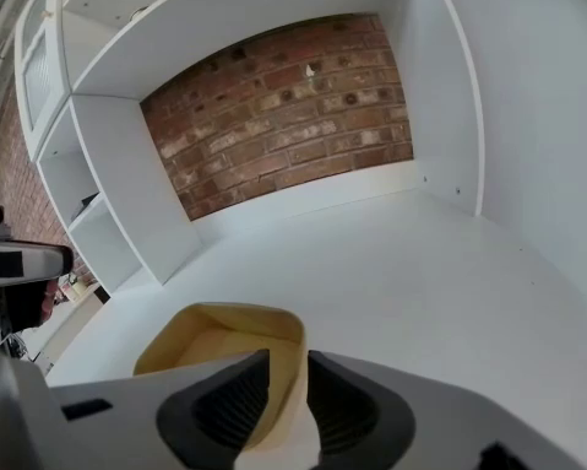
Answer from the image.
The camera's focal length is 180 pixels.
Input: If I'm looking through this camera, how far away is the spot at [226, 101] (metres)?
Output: 0.488 metres
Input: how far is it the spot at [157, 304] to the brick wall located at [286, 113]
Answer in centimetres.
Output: 59.2 centimetres
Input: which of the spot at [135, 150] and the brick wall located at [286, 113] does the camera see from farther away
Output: the brick wall located at [286, 113]
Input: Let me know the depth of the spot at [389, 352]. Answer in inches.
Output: 5.2 inches
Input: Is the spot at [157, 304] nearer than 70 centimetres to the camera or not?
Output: yes
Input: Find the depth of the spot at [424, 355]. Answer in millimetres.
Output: 118 millimetres
